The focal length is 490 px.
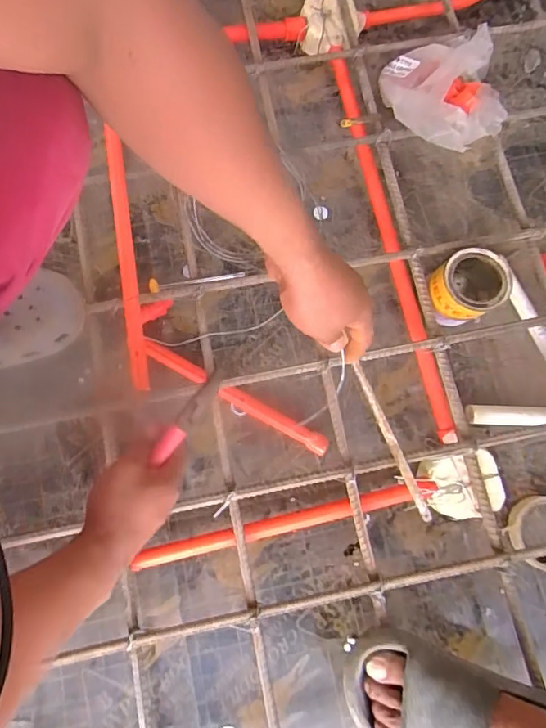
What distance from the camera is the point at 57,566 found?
40.4 centimetres

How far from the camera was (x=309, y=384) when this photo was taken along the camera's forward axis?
0.74 meters

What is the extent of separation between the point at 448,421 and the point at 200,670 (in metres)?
0.45

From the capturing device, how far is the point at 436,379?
2.333ft

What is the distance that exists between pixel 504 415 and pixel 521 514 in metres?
0.14

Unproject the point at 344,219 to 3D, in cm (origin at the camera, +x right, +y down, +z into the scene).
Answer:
(10.8, -22.8, 75.4)

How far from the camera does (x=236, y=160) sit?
0.33 m

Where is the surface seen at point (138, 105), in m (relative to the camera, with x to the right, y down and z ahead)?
(-0.084, -0.162, 0.279)

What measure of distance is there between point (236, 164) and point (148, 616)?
1.976ft

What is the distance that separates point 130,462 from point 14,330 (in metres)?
0.24

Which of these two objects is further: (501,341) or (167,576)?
(501,341)

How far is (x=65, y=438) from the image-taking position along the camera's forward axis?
67.0 centimetres

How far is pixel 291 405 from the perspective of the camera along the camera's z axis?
2.356 ft

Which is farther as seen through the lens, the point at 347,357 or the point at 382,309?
the point at 382,309

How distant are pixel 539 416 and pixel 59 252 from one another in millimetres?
712

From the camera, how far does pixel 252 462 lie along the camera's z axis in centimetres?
71.1

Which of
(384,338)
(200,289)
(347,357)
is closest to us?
(347,357)

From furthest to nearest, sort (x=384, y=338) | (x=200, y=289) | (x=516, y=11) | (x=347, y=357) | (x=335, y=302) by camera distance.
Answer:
1. (x=516, y=11)
2. (x=384, y=338)
3. (x=200, y=289)
4. (x=347, y=357)
5. (x=335, y=302)

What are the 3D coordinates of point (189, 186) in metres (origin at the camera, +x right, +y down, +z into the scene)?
(-0.063, -0.134, 0.348)

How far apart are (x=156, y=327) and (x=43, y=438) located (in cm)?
21.7

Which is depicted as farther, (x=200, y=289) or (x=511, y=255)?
(x=511, y=255)

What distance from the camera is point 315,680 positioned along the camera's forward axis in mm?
700

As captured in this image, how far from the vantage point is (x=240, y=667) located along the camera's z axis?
27.17 inches
